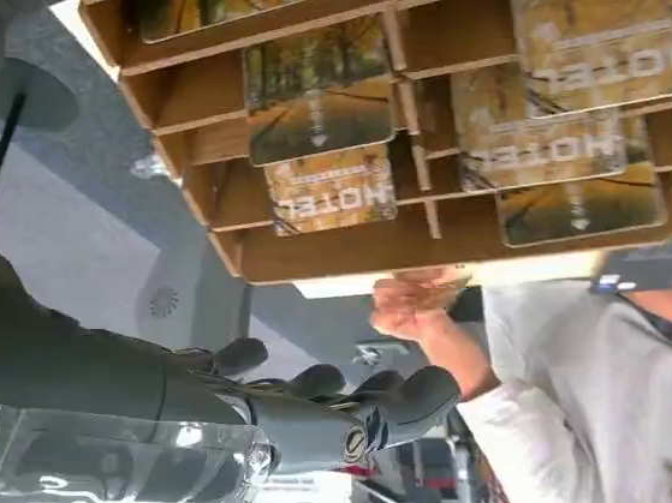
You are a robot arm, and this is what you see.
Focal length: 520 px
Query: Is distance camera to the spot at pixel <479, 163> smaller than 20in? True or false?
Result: true
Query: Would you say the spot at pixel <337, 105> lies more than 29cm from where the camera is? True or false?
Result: false
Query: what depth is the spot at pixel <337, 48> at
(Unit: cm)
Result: Its depth is about 19.8cm.
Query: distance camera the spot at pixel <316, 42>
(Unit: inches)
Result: Estimated at 7.9in.
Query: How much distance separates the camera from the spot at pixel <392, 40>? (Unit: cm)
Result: Estimated at 18.8cm.
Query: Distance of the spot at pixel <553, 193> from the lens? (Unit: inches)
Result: 8.2in.
